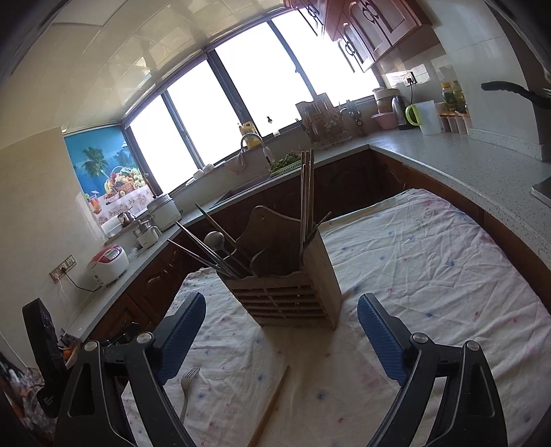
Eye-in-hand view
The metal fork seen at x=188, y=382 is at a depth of 27.3 cm.
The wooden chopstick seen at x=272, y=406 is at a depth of 20.4 cm.
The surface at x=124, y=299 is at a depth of 88.6 cm.
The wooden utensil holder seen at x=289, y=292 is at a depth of 26.4 cm.
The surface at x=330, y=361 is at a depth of 23.5 cm.
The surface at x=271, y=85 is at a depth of 156.7 cm.
